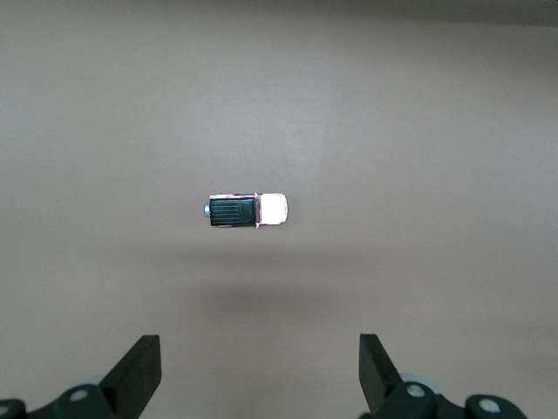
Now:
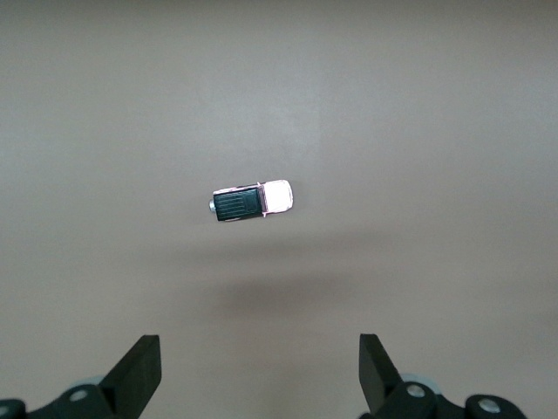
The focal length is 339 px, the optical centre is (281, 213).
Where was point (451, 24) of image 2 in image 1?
[460, 66]
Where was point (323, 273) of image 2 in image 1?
[307, 290]
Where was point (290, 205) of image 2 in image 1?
[284, 219]
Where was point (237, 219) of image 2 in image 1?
[230, 226]
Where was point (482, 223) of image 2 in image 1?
[467, 260]
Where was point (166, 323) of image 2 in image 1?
[145, 321]
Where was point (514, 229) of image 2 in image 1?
[497, 270]
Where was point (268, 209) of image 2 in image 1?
[262, 221]
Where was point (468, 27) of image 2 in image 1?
[476, 72]
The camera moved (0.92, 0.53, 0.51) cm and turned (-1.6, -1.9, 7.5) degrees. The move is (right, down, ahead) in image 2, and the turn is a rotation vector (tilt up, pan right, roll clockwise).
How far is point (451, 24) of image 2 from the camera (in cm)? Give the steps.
Same point in image 1: (460, 66)
Lens distortion: small
With the camera's turn undone = (460, 66) rotated by (1.6, 1.9, -7.5) degrees = (455, 28)
Parallax in x = 455 - 451 = 4 px, too small to triangulate
Estimated depth ≈ 53.7 cm
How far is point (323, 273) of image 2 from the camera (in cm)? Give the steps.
Same point in image 1: (307, 290)
Lens distortion: small
With the camera's turn undone = (307, 290) rotated by (1.6, 1.9, -7.5) degrees = (327, 276)
Parallax in x = 327 - 323 = 4 px, too small to triangulate
Estimated depth ≈ 58.7 cm
